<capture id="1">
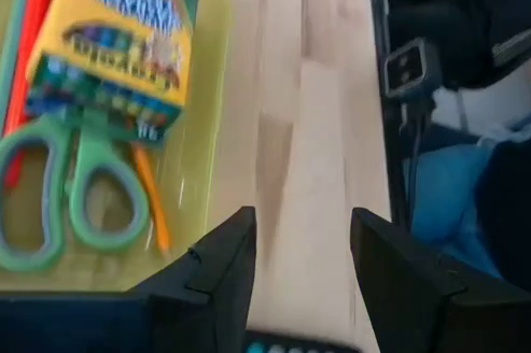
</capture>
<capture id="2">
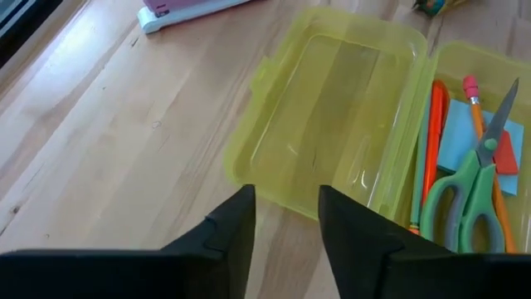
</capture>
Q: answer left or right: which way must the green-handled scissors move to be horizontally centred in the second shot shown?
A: Left.
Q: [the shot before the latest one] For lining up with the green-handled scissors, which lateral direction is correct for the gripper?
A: Left.
